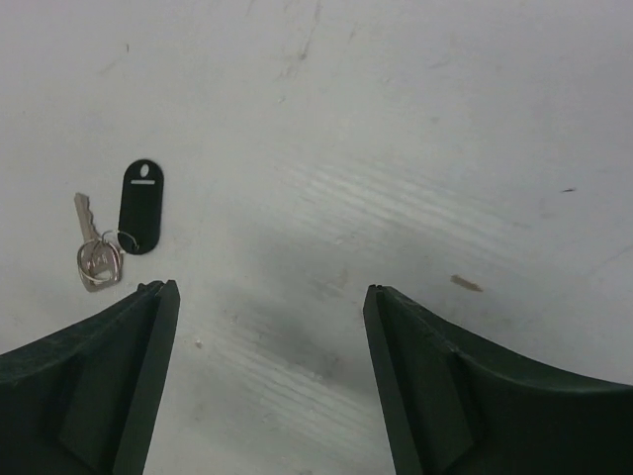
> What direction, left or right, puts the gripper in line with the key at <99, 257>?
left
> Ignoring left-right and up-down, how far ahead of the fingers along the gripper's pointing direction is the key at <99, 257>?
5.2 cm
